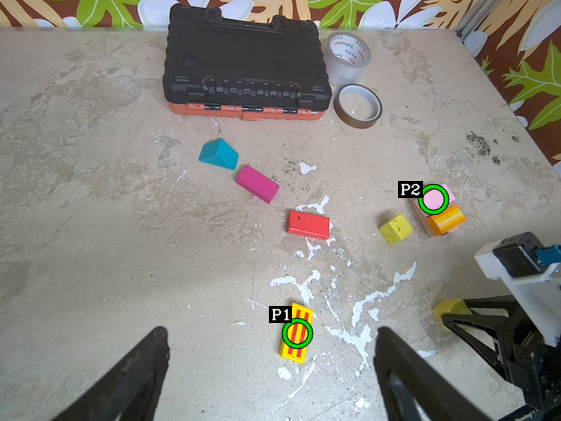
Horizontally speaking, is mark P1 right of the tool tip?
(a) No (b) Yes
(b)
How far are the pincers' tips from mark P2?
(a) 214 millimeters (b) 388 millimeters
(b)
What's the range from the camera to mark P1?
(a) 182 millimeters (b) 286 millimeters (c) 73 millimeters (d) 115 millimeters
(b)
